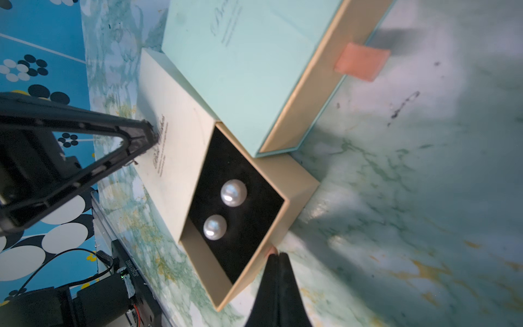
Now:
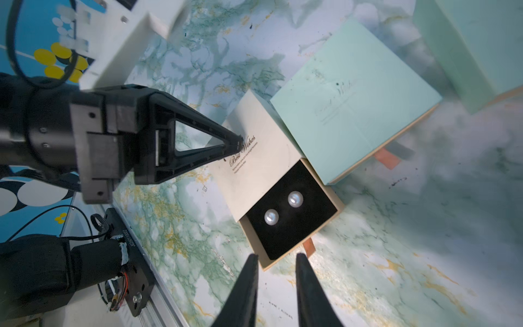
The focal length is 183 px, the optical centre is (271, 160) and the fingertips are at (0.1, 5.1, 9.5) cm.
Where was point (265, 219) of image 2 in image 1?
[205, 233]
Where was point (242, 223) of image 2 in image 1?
[184, 243]
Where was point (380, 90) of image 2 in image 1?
out of view
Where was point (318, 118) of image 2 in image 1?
[218, 39]
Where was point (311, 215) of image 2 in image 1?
[263, 211]
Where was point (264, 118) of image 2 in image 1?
[164, 81]
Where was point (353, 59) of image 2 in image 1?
out of view
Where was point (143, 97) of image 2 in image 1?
out of view
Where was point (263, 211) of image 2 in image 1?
[203, 222]
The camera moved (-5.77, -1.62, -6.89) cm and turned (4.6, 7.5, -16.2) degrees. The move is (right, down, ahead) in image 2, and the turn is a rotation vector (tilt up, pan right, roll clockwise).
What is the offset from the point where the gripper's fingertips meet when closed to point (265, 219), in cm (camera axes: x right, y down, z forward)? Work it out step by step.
Match in image 1: (205, 233)
Lens distortion: small
With the camera's turn undone = (205, 233) rotated by (-4.6, -7.5, 16.2) degrees = (152, 229)
Parallax in x = 152 - 265 = -113 px
Pixels from centre = 152 - 271 = -119 px
Depth = (focal length · move right - pixels from centre · move ahead) / parallax = (183 · (-5.77) - (-119) · (-6.89)) / (-113) = (-1055.91 - 819.91) / (-113) = -1875.82 / (-113) = 16.6 cm
Right of the camera ≈ -0.5 cm
Down from the camera ≈ 5.0 cm
Offset = (right, down, depth) - fingertips = (-0.5, 5.0, 16.6) - (0.1, 5.1, 9.5) = (-0.6, -0.1, 7.1) cm
Between the fingers? no
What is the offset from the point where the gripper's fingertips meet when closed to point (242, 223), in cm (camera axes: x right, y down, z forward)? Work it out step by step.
Match in image 1: (184, 243)
Lens distortion: small
With the camera's turn undone = (184, 243) rotated by (-4.6, -7.5, 16.2) degrees = (123, 234)
Parallax in x = 123 - 242 = -119 px
Pixels from centre = 123 - 271 = -148 px
Depth = (focal length · move right - pixels from centre · move ahead) / parallax = (183 · (-5.77) - (-148) · (-6.89)) / (-119) = (-1055.91 - 1019.72) / (-119) = -2075.63 / (-119) = 17.4 cm
Right of the camera ≈ -2.8 cm
Down from the camera ≈ 5.7 cm
Offset = (right, down, depth) - fingertips = (-2.8, 5.7, 17.4) - (0.1, 5.1, 9.5) = (-2.9, 0.6, 7.9) cm
Between the fingers? no
